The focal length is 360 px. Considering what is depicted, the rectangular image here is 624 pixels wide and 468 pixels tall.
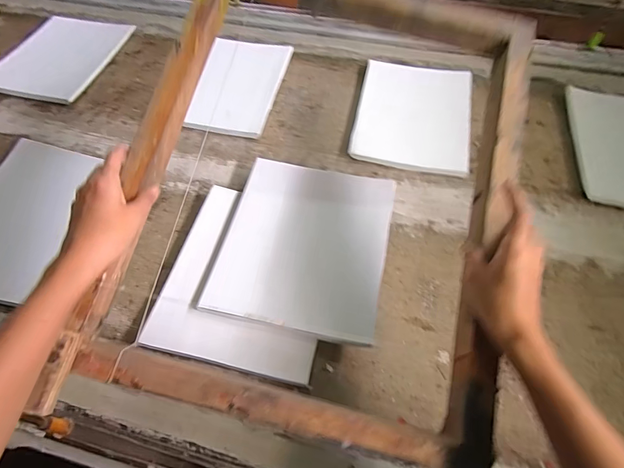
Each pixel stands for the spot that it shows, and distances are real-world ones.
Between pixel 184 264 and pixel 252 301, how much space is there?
0.371ft

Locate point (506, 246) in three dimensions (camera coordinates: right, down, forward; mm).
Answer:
(172, 12, 336)

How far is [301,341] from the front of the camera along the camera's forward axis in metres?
0.467

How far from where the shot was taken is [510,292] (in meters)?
0.320

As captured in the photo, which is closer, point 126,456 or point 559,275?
point 126,456

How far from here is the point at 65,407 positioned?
0.411m

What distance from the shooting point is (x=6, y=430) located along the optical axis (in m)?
0.251

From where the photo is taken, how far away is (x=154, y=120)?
0.376m

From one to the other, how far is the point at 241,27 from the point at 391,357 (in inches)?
31.37

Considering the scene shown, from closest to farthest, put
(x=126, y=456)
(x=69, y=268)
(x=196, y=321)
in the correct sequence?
(x=69, y=268) → (x=126, y=456) → (x=196, y=321)

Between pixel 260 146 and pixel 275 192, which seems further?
pixel 260 146

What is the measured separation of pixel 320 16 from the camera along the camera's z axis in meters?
0.821

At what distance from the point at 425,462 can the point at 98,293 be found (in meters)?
0.327

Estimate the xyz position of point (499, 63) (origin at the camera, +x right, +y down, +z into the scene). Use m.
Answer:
(0.227, -0.208, 0.461)

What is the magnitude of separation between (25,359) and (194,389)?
12.8 centimetres

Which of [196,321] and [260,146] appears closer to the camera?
[196,321]

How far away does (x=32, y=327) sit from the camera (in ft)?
0.839

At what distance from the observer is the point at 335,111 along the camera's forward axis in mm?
709

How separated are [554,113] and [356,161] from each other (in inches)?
15.62

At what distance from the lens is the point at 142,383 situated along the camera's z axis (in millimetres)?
306

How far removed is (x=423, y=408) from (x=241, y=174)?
1.458 ft

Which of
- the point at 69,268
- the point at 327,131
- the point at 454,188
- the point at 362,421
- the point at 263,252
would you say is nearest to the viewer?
the point at 69,268

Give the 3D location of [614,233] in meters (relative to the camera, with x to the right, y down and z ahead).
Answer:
(0.454, 0.000, 0.577)
